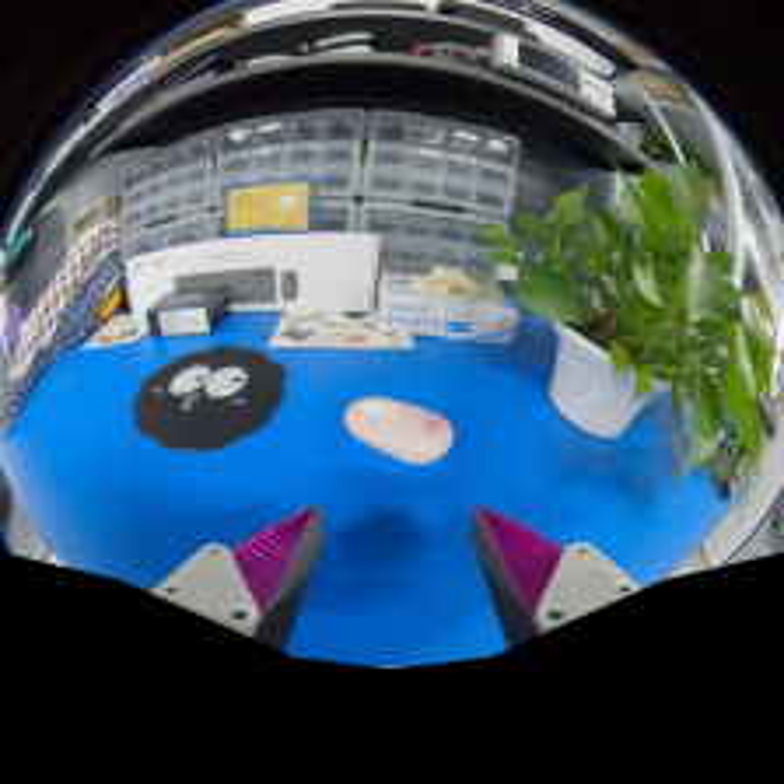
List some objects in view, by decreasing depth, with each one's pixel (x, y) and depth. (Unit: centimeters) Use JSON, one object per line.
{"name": "clear plastic drawer cabinet", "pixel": [411, 239], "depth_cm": 52.0}
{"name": "clear plastic drawer cabinet", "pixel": [330, 215], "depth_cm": 47.6}
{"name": "white keyboard box", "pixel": [264, 271], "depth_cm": 46.6}
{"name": "sticker sheet", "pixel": [330, 330], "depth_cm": 46.3}
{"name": "blue white glove box", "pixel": [404, 306], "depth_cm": 44.6}
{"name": "clear plastic drawer cabinet", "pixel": [197, 225], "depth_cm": 44.5}
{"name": "clear plastic drawer cabinet", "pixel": [421, 159], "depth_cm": 42.4}
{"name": "yellow card", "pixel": [285, 204], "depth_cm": 40.3}
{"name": "small black box", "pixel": [194, 313], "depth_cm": 40.2}
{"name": "pink computer mouse", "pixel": [414, 435], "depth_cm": 26.1}

